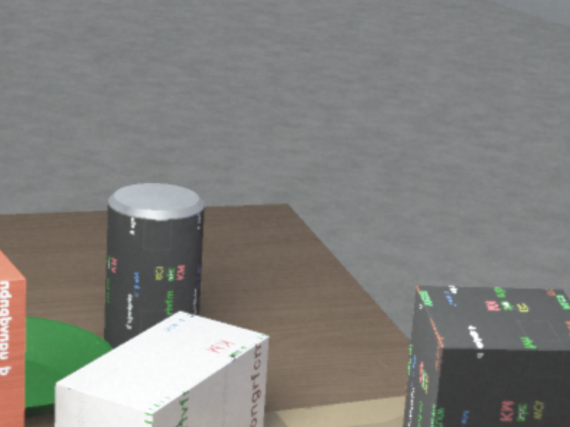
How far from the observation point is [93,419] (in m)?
0.98

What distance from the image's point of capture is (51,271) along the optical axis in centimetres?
134.6

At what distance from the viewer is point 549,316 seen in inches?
29.97

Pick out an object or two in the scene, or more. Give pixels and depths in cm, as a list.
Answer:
- can (152, 258): 113.8 cm
- box (159, 414): 96.4 cm

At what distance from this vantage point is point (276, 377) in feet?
3.88

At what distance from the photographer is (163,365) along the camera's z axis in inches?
40.01

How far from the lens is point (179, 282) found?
1.15 m

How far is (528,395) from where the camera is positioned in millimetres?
733
